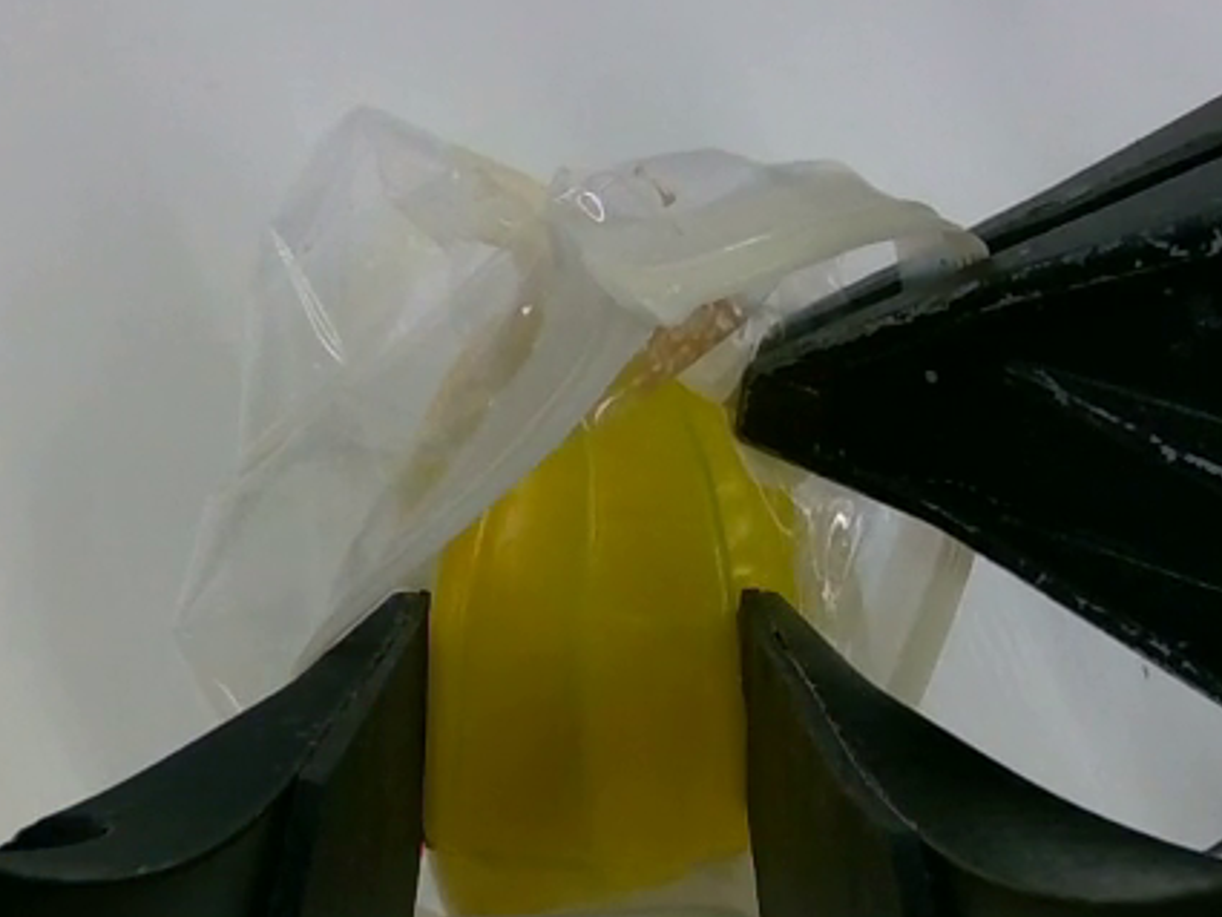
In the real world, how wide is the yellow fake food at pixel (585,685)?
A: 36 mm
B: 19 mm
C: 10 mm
A

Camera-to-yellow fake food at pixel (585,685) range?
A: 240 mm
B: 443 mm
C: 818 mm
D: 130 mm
D

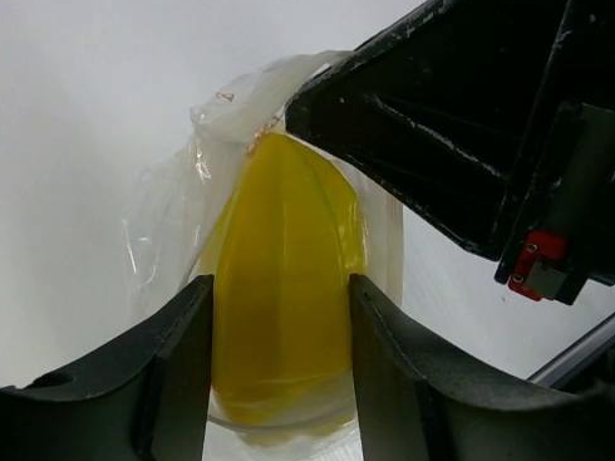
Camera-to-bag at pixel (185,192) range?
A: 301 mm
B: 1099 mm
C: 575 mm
A

